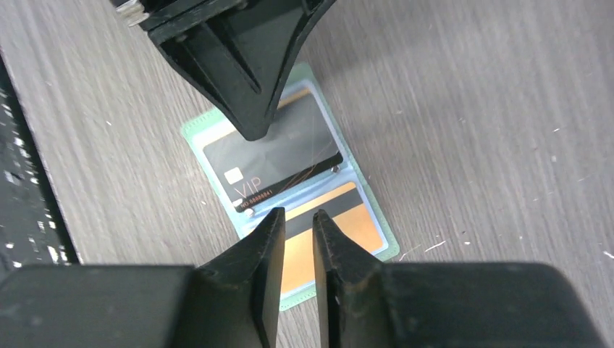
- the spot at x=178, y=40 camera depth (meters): 0.131
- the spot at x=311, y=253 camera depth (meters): 0.231
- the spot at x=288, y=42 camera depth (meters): 0.139
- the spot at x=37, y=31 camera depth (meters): 0.230
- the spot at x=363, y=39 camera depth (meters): 0.230
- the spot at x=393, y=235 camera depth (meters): 0.232
